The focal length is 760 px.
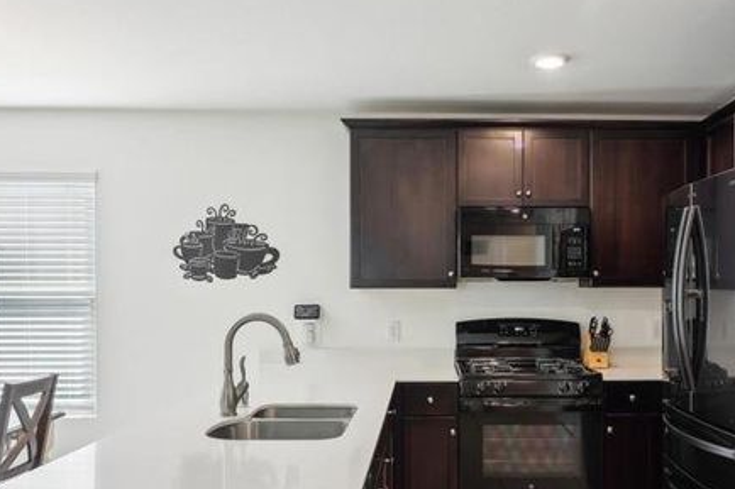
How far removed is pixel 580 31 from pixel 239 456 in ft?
7.05

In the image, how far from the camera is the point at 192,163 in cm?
482

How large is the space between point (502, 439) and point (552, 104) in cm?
192

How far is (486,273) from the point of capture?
14.2 feet

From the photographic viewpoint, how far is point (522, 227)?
14.2 feet

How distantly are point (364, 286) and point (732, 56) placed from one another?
227cm

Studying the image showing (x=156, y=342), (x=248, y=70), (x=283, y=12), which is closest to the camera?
(x=283, y=12)

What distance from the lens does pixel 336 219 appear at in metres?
4.72

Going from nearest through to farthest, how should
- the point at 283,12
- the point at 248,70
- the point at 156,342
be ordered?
the point at 283,12 → the point at 248,70 → the point at 156,342

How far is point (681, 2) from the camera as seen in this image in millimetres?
2797

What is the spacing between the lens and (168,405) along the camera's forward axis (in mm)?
4735

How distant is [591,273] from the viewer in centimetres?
424

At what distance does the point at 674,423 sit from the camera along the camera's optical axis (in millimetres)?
2905

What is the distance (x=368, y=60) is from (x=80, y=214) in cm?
219

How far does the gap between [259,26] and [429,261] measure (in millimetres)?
1677

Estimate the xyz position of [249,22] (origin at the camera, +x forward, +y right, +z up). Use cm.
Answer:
(322, -45, 88)

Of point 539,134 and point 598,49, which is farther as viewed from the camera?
point 539,134

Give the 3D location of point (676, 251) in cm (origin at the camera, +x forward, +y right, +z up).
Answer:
(287, 122, -3)

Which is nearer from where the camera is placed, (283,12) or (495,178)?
(283,12)

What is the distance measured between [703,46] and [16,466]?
358 cm

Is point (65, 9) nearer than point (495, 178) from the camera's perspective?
Yes

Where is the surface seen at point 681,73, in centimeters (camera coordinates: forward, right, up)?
(369, 157, 85)

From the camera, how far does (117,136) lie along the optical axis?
16.0 feet
